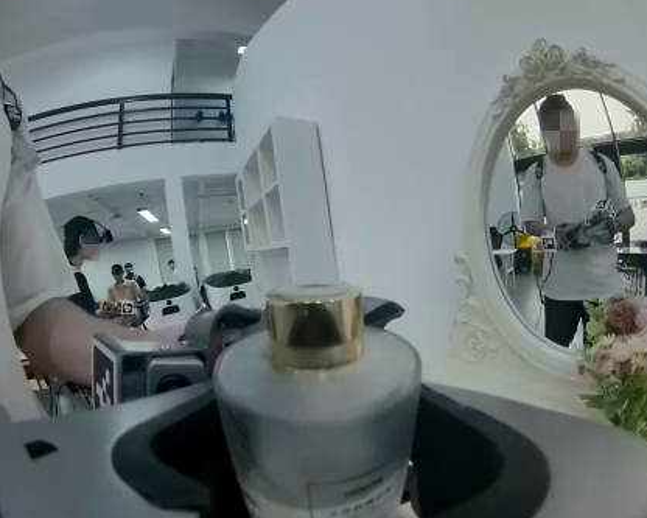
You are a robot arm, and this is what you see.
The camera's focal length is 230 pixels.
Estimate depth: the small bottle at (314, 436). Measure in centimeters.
I'd say 5.1 cm.
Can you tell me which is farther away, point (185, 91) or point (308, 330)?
It would be point (185, 91).
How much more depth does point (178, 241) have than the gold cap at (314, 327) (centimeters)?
By about 328.7 cm.
